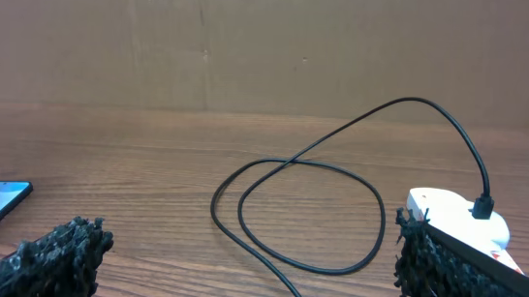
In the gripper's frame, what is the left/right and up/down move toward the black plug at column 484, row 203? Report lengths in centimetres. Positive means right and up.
(20.2, -10.9)

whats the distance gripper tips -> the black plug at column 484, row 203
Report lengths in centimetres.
27.4

